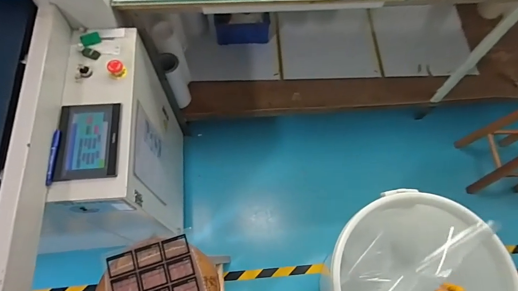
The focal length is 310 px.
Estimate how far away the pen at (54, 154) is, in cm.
72.0
